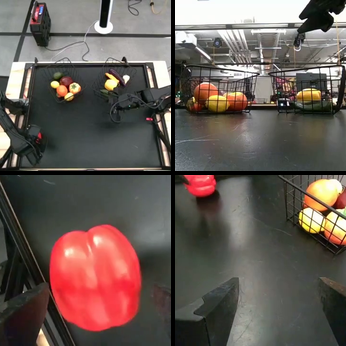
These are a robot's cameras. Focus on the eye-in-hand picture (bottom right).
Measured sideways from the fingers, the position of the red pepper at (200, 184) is 20cm left.
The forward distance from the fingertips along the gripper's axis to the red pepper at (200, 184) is 38cm.
